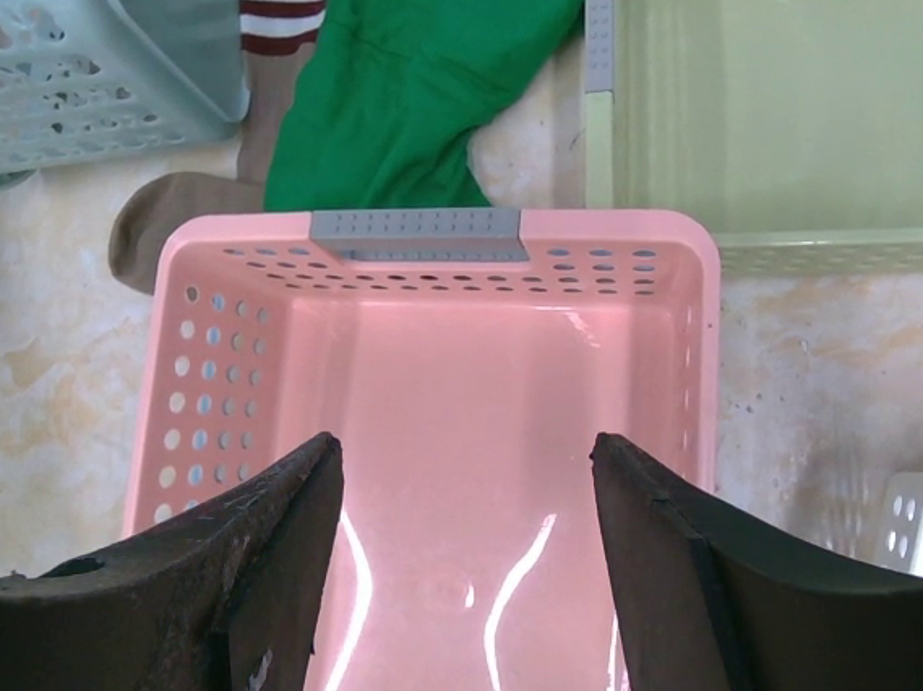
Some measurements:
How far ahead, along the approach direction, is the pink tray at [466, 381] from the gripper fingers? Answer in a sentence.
Moving straight along its axis, the tool tip reaches the level of the pink tray at [466, 381] after 10.5 cm.
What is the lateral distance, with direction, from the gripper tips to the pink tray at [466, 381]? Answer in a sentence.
The left/right displacement of the pink tray at [466, 381] relative to the tool tip is 0.5 cm left.
